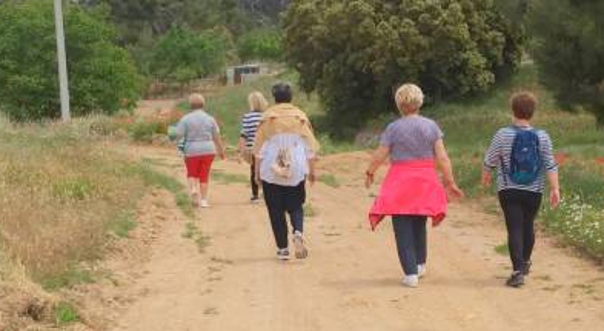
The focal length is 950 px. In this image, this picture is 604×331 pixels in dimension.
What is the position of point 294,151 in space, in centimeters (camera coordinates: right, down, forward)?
(-7, -14, 945)

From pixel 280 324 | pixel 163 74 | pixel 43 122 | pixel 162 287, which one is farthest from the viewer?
pixel 163 74

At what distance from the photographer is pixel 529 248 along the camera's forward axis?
323 inches

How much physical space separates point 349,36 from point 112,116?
412 inches

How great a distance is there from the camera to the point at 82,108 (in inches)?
1347

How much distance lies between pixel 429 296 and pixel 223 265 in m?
2.62

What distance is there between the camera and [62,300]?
7580mm

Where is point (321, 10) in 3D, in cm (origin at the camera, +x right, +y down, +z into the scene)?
(88, -672, 4098)

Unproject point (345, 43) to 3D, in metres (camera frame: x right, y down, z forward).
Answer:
(1.82, -5.11, 39.72)

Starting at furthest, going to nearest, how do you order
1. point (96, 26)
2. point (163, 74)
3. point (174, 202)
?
point (163, 74), point (96, 26), point (174, 202)

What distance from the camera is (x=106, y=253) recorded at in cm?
995

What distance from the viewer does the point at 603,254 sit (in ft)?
29.6

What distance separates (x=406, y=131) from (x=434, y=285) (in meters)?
1.38

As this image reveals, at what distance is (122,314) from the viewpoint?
7.74 m

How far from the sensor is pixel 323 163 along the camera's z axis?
21.9 metres

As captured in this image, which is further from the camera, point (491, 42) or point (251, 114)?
point (491, 42)

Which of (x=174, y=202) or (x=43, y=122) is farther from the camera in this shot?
(x=43, y=122)

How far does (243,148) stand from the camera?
42.9ft

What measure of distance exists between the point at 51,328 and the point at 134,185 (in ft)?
27.8

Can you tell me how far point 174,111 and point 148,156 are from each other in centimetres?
2318

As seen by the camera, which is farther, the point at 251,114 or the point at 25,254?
the point at 251,114

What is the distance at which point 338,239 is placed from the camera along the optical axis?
11.1 meters

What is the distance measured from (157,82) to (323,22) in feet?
121
